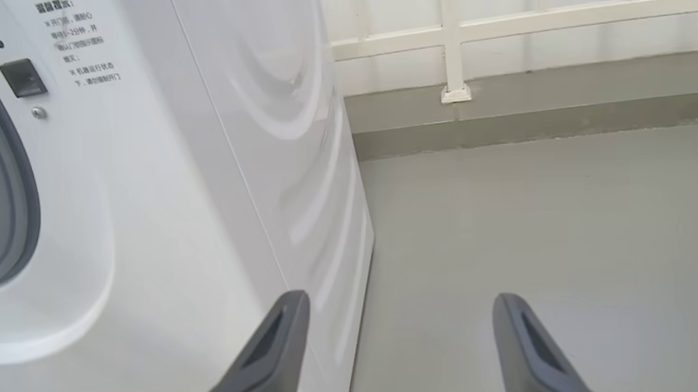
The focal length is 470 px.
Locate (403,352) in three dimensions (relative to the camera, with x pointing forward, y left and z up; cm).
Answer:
(60.9, -7.3, -21.1)

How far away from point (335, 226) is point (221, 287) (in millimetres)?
239

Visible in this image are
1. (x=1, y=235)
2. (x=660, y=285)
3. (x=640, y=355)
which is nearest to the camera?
(x=1, y=235)

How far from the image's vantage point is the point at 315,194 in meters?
0.511

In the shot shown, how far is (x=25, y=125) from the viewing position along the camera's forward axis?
1.051 feet

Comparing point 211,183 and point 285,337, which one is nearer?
point 285,337

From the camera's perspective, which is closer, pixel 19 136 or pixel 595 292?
pixel 19 136

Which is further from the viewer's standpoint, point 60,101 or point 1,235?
point 1,235

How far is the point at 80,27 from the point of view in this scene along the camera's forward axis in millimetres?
257

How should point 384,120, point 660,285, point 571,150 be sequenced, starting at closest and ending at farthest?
point 660,285 < point 571,150 < point 384,120

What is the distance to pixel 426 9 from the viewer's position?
101.9 centimetres

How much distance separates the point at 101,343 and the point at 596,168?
845mm

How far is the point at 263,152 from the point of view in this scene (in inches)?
15.35

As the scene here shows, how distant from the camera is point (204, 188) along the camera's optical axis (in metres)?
0.307

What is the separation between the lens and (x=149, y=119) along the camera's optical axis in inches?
11.10

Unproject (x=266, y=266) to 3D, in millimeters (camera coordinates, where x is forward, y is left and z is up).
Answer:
(380, 65, -57)

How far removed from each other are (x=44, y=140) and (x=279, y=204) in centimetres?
17.2

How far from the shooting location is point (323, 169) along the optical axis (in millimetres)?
551

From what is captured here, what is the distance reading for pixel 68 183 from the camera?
13.40 inches

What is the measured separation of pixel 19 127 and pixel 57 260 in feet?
0.393

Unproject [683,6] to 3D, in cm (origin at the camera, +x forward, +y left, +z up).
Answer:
(89.5, -66.8, 38.3)

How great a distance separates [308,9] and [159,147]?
334mm

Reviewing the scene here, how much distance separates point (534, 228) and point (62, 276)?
65.6cm
